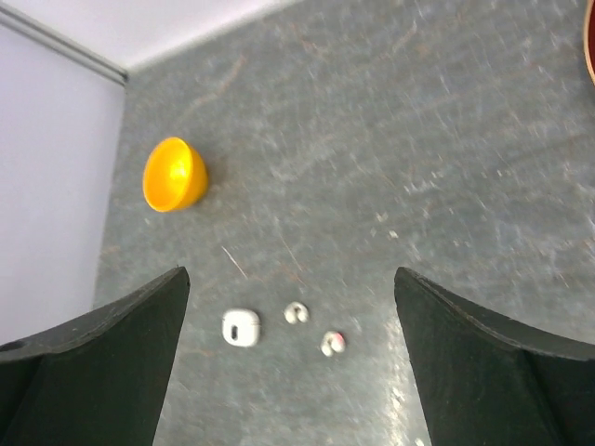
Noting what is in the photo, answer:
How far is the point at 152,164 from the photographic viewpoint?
22.49 inches

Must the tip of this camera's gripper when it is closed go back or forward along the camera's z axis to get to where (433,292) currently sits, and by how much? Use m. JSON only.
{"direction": "back", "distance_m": 0.038}

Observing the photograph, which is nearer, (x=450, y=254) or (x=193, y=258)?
(x=450, y=254)

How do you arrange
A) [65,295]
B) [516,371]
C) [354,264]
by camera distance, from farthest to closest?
[65,295], [354,264], [516,371]

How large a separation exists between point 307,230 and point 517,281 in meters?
0.23

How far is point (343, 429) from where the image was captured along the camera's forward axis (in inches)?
15.14

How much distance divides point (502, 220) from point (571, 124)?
0.10 meters

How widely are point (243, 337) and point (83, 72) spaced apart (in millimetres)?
693

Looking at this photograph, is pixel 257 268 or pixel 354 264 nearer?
pixel 354 264

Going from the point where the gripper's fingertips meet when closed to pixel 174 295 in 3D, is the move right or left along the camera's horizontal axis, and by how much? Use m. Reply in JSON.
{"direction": "left", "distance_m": 0.042}

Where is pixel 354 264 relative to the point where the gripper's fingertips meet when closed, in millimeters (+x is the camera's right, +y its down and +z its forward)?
(68, 25, 261)

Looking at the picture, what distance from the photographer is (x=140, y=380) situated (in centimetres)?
10.3

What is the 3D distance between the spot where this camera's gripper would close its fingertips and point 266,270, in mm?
335

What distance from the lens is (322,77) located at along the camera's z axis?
0.48 meters

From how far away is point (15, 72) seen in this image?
677 mm

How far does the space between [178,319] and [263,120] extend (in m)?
0.43

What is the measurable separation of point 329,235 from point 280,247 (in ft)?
0.24

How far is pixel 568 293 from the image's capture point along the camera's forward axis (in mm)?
298

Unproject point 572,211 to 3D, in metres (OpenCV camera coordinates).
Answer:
(0.236, -0.011, 0.306)

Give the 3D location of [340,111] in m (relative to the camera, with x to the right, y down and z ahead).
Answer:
(0.056, -0.142, 0.457)

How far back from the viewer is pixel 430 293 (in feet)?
0.36

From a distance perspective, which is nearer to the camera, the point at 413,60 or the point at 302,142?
the point at 413,60

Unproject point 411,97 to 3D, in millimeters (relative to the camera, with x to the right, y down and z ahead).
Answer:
(130, -142, 406)

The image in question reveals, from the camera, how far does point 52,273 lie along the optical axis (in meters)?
0.72

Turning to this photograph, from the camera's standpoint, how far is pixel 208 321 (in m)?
0.52

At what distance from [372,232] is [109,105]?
2.354 feet

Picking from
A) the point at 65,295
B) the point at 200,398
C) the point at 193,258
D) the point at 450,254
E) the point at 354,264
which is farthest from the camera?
the point at 65,295
